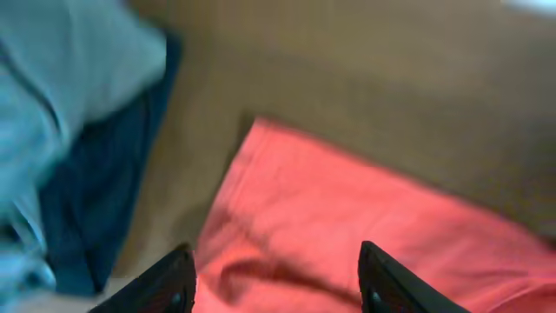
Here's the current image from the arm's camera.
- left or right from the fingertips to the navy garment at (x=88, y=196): left
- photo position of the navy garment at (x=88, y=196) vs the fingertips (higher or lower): higher
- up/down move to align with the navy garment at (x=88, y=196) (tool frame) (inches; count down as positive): 2
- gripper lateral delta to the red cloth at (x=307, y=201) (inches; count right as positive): 1
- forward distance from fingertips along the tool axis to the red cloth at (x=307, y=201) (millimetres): 155
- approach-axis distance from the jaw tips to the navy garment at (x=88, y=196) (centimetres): 10
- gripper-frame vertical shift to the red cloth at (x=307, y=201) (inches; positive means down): 3
